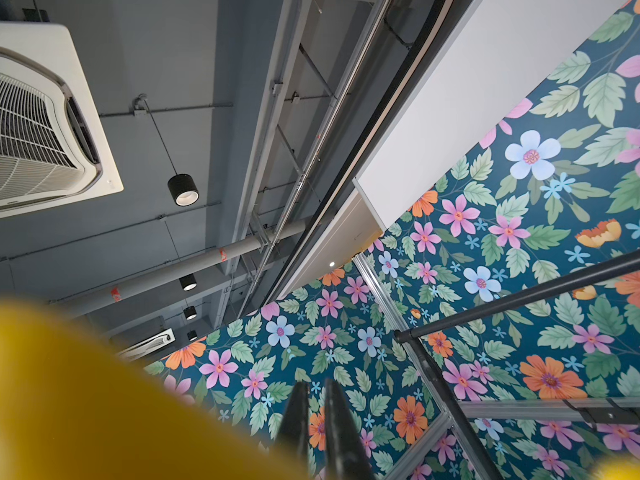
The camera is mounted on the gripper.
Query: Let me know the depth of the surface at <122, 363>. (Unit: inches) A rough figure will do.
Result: 2in
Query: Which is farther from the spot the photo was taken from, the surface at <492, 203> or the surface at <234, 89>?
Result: the surface at <234, 89>
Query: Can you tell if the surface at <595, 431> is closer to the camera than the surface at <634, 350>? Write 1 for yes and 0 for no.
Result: 0
